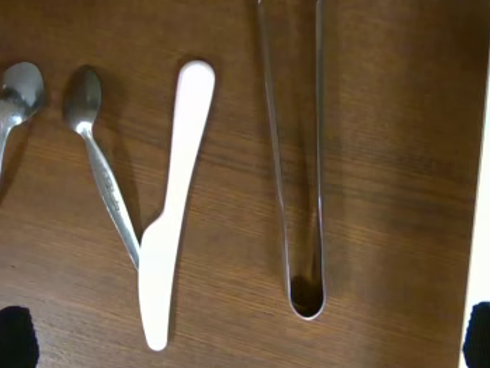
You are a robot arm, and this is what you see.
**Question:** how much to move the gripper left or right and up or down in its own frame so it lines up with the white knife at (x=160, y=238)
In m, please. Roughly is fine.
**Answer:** Move 0.06 m left and 0.09 m down.

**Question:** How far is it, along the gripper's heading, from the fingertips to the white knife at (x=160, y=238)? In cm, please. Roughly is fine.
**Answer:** Close to 16 cm.

